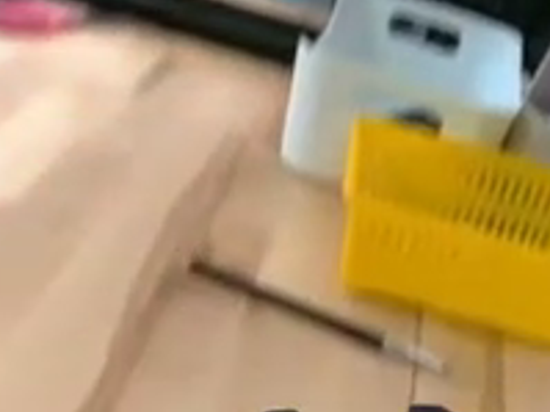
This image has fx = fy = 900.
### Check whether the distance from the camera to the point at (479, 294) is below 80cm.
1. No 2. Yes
2. Yes

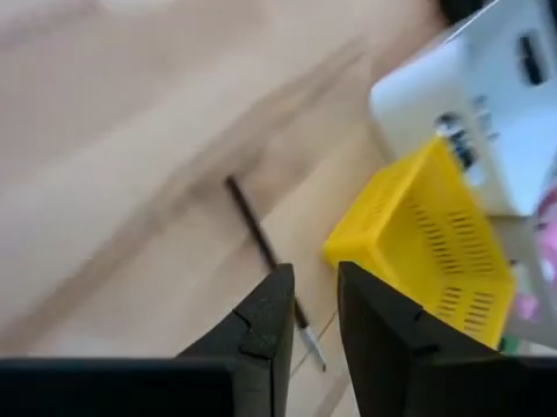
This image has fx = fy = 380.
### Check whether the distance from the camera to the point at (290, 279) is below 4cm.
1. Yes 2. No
2. No

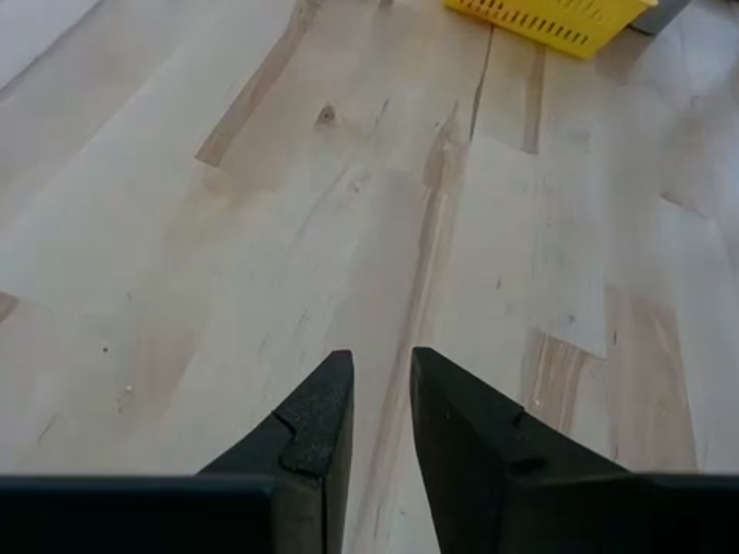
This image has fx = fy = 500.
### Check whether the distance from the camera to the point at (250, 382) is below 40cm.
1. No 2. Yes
2. Yes

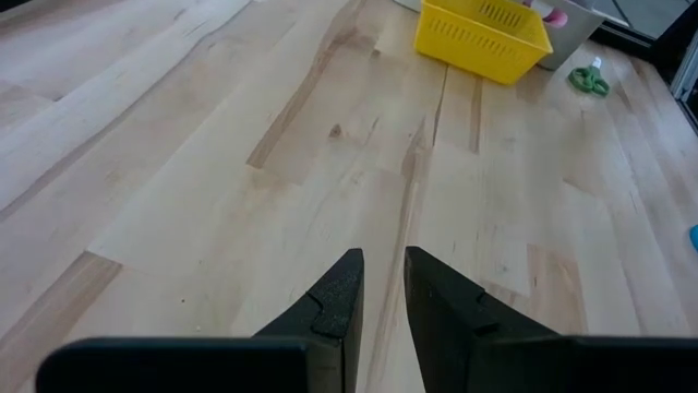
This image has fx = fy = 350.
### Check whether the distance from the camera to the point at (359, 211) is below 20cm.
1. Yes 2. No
2. No

